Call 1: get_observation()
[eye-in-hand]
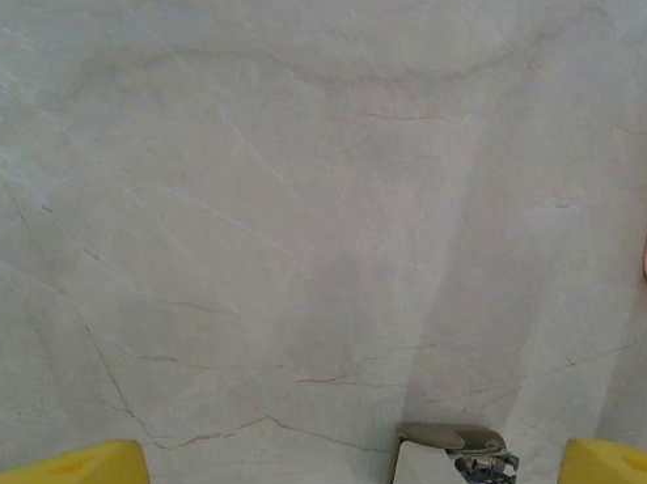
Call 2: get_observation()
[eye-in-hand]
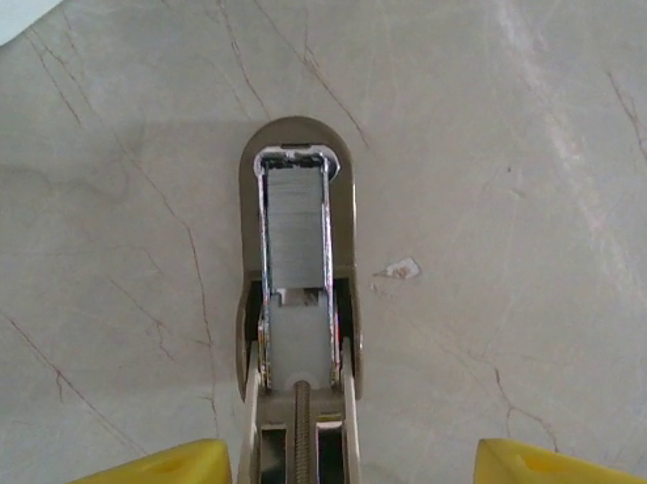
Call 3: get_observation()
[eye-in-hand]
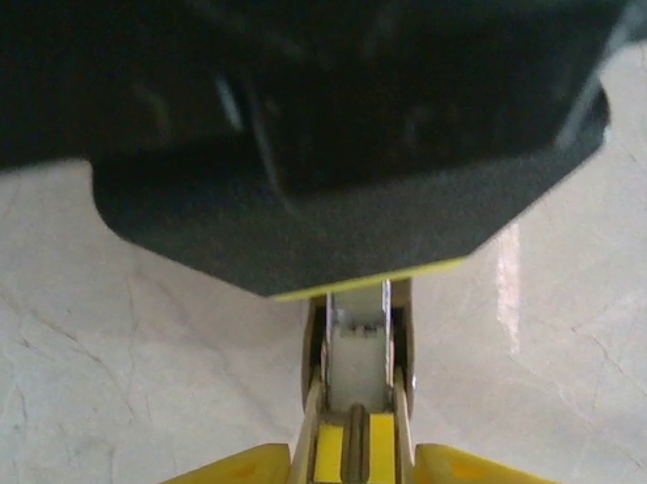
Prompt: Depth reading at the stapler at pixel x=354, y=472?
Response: Approximately 8.9 cm

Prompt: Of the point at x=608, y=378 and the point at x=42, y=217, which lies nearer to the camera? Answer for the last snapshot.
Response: The point at x=42, y=217

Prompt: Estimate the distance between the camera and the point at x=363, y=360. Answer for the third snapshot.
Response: Approximately 11.7 cm

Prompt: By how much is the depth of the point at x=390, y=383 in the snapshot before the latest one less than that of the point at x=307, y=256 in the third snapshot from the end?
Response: 4.4 cm

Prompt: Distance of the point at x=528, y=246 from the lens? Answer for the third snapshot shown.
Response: Approximately 14.9 cm

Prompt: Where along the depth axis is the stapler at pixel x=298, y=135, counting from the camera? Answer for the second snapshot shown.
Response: Approximately 12.4 cm

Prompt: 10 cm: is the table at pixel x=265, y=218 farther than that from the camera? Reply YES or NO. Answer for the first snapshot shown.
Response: YES

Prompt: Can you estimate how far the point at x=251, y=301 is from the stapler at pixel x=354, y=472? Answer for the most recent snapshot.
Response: Approximately 6.5 cm

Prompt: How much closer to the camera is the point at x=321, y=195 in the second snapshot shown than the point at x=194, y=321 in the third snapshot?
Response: 2.5 cm

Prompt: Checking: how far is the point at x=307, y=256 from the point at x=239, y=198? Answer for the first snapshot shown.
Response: Approximately 3.1 cm

